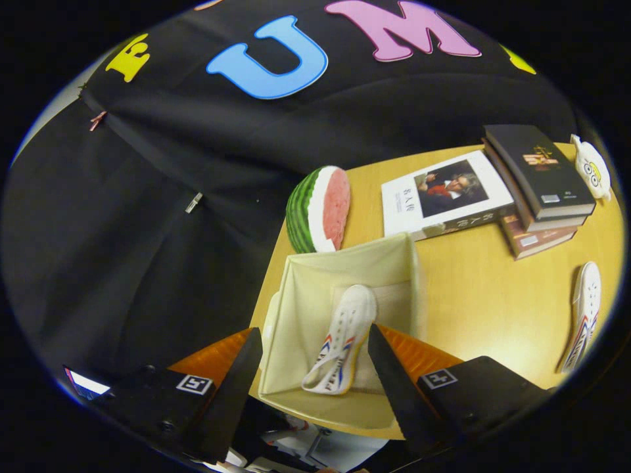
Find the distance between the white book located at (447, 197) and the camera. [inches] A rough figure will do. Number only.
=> 14
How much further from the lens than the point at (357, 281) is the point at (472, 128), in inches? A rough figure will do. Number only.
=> 3
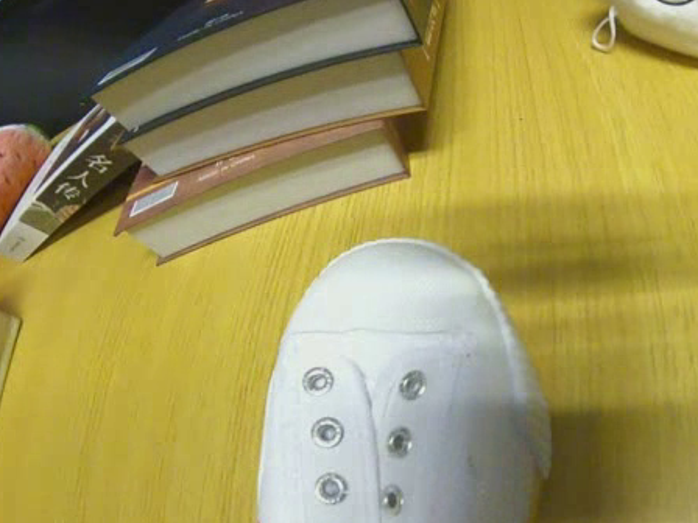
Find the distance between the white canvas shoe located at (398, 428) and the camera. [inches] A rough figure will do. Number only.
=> 5
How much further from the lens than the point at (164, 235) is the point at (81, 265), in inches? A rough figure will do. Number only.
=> 3
